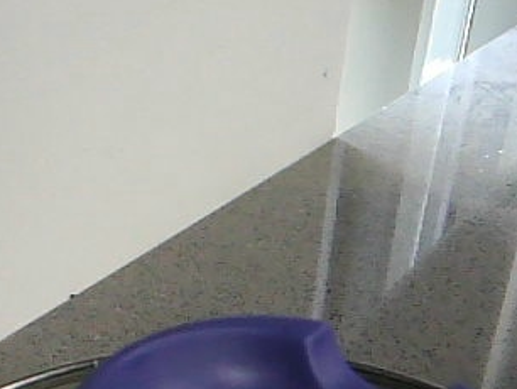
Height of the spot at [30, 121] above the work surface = 11 cm
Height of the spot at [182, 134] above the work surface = 7 cm
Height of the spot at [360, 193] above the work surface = 0 cm
